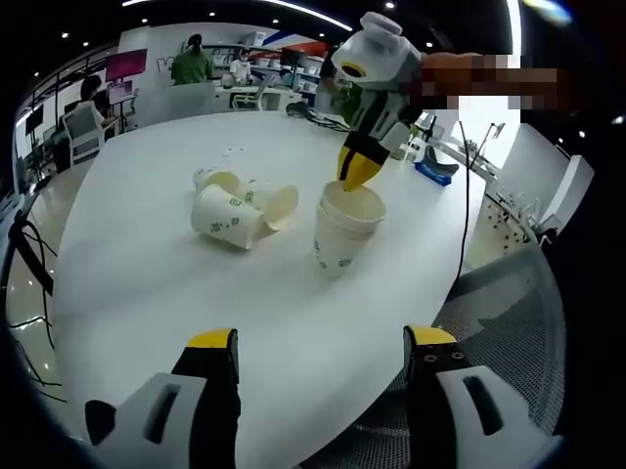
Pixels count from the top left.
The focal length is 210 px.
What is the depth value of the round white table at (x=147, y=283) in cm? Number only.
19.0
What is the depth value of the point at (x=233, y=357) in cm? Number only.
8.2
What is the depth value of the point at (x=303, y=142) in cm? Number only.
68.3
